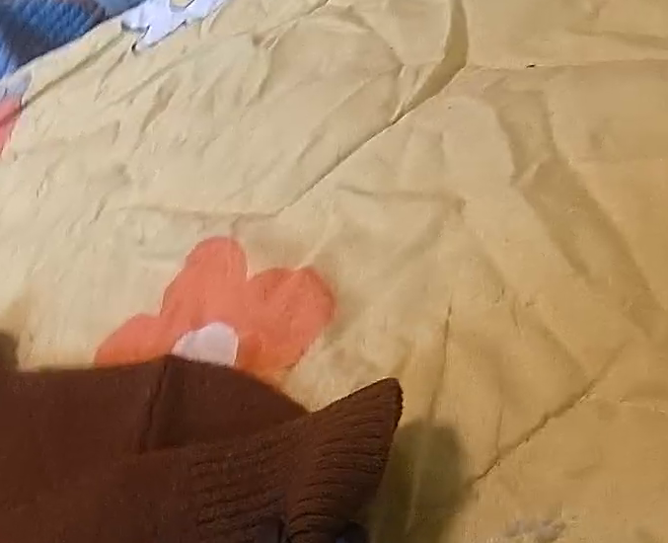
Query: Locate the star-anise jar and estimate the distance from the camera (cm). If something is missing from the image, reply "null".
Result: null
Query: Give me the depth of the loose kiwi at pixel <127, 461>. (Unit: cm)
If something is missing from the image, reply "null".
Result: null
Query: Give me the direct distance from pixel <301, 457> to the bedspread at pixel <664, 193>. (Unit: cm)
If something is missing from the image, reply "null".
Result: about 12.0cm
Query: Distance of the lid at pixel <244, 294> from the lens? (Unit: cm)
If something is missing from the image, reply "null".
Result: null
